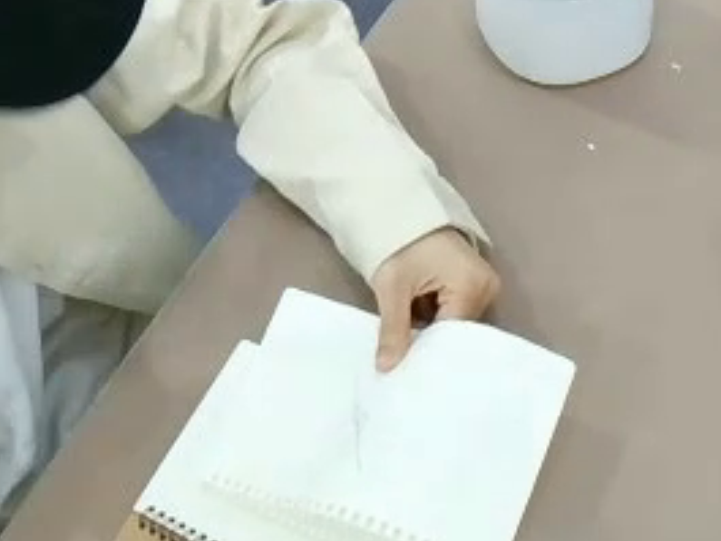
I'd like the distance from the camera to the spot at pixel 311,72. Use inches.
27.5
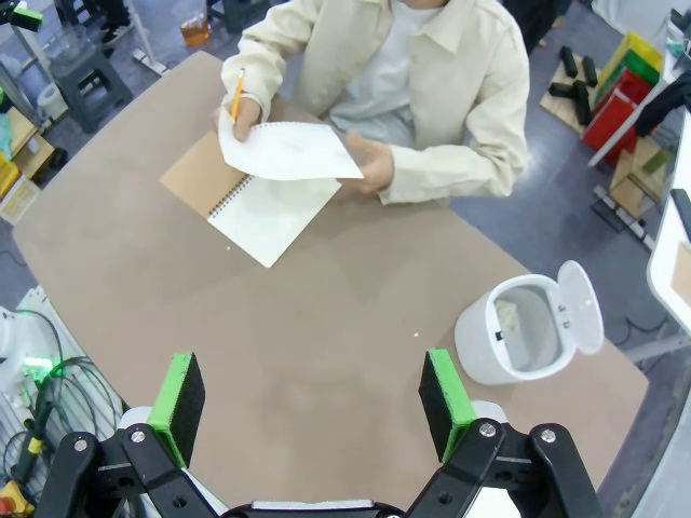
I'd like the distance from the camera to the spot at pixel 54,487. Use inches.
2.4
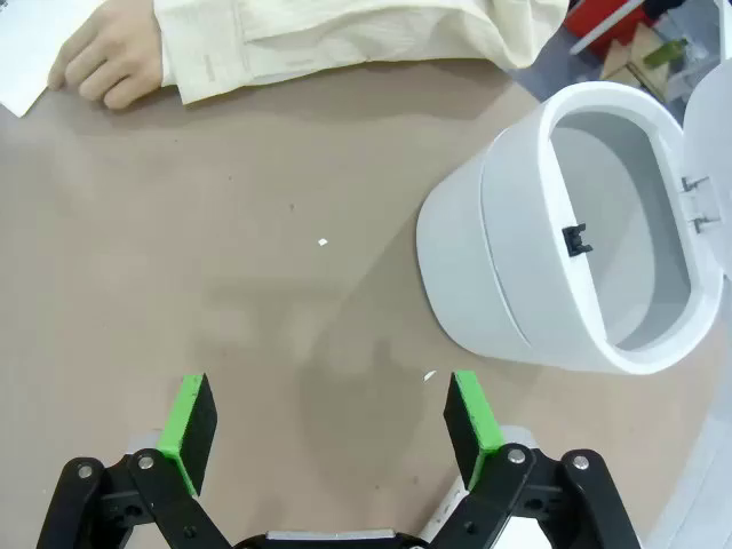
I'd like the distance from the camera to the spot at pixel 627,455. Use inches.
11.9
